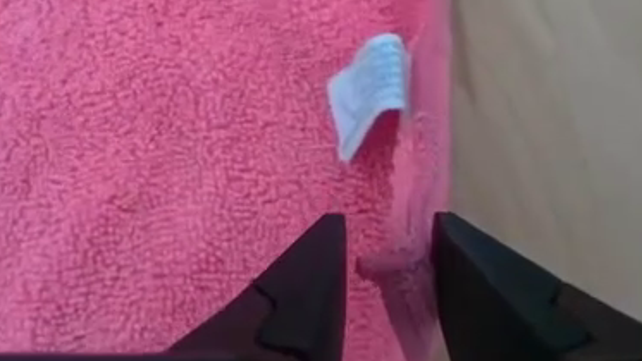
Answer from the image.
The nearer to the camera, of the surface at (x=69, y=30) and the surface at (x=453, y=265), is the surface at (x=453, y=265).
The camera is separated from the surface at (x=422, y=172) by 13.1 centimetres.
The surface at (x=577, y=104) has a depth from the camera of 13.2 centimetres.
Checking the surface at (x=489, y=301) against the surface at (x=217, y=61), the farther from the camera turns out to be the surface at (x=217, y=61).
